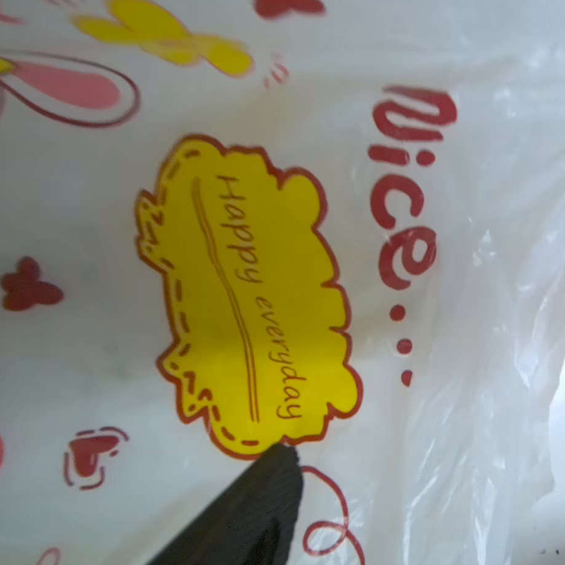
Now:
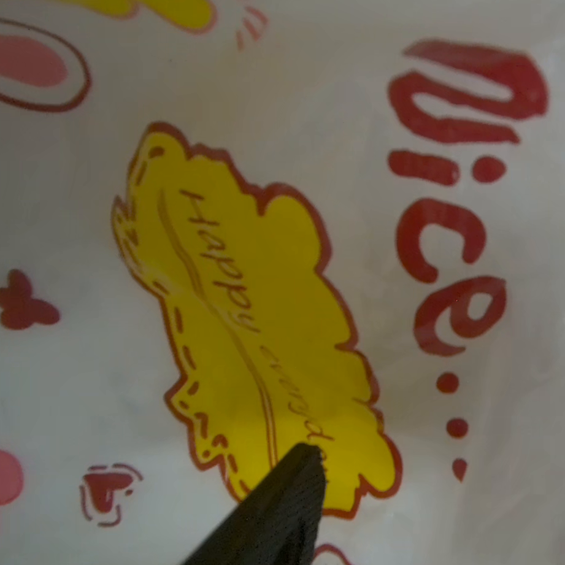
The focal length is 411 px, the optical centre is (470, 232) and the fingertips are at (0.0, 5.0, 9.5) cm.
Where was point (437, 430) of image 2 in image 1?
[390, 349]
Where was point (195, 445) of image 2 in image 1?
[182, 401]
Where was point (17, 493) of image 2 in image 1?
out of view
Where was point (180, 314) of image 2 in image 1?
[181, 285]
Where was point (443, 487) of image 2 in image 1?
[395, 394]
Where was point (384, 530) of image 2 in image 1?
[349, 441]
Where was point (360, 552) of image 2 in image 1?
[330, 463]
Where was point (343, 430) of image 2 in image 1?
[314, 369]
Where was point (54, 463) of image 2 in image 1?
[39, 434]
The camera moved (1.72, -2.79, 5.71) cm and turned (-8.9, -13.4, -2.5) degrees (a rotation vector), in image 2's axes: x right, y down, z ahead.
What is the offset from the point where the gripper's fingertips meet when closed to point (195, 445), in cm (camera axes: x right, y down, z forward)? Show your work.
Same point in image 1: (182, 401)
Lens distortion: small
With the camera's turn undone = (182, 401) rotated by (8.9, 13.4, 2.5) degrees = (311, 307)
Disparity in y = 307 - 445 = -138 px
Pixels from centre = 307 - 232 = 75 px
Depth = (focal length * move down - pixels from centre * move ahead) / disparity = (411 * (-2.79) - 75 * 5.71) / (-138) = (-1146.69 - 428.25) / (-138) = -1574.94 / (-138) = 11.4 cm
Right of the camera ~ -7.6 cm
Down from the camera ~ 5.5 cm
Offset = (right, down, depth) - fingertips = (-7.6, 5.5, 11.4) - (0.0, 5.0, 9.5) = (-7.6, 0.5, 1.9) cm
Is that point where the fingertips would close? no
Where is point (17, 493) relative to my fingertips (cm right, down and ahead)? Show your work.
Same point in image 1: out of view, so can't triangulate
Depth ~ 12.3 cm
Right of the camera ~ -13.6 cm
Down from the camera ~ 7.3 cm
Offset = (right, down, depth) - fingertips = (-13.6, 7.3, 12.3) - (0.0, 5.0, 9.5) = (-13.6, 2.3, 2.8) cm
Is that point where the fingertips would close? no
